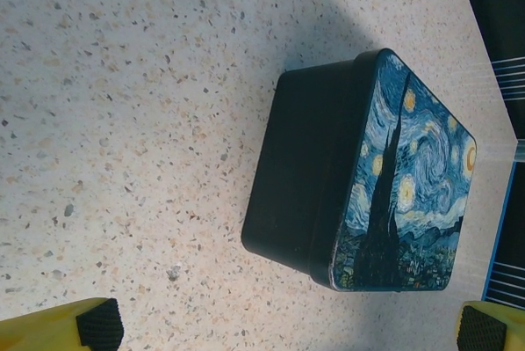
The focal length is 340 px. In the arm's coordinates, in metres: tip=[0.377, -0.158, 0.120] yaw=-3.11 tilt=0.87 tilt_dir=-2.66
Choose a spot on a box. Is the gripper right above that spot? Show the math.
Box: at (369, 174)
Spot straight below the gripper: (126, 240)
Error right in the image ≈ 0.095 m
Error up in the image ≈ 0.031 m
Image right, in the arm's axes = (cos(yaw), sin(yaw)) = (cos(-3.11), sin(-3.11)) = (-1.000, -0.032)
Image up, in the arm's axes = (-sin(yaw), cos(yaw)) = (0.032, -1.000)
Move = error right · image right + error up · image up = 0.095 · (-1.000, -0.032) + 0.031 · (0.032, -1.000) = (-0.094, -0.034) m
Target = tip + move = (0.377, -0.158) + (-0.094, -0.034) = (0.283, -0.192) m
Length of the move = √((-0.094)² + (-0.034)²) = 0.100 m
Lined up (within 0.02 m)? 0.100 ≥ 0.02, so no
